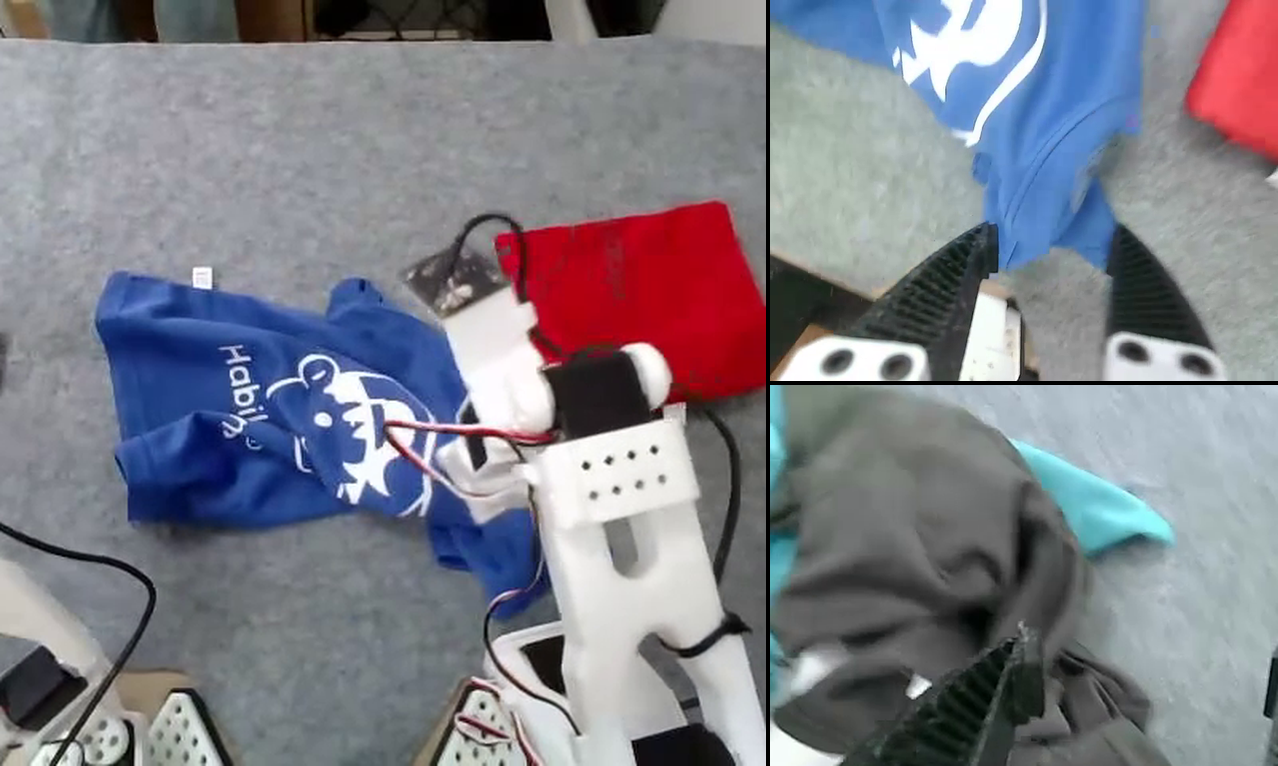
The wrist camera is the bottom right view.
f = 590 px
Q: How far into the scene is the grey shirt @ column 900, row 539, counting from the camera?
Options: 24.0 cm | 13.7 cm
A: 24.0 cm
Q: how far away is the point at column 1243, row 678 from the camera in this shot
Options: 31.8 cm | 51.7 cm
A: 31.8 cm
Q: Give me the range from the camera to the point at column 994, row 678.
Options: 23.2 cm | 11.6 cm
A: 11.6 cm
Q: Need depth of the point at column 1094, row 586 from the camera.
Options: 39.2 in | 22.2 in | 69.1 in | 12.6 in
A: 12.6 in
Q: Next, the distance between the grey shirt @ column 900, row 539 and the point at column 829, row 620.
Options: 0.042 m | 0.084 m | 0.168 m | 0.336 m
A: 0.042 m
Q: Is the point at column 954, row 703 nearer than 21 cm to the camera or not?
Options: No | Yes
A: Yes
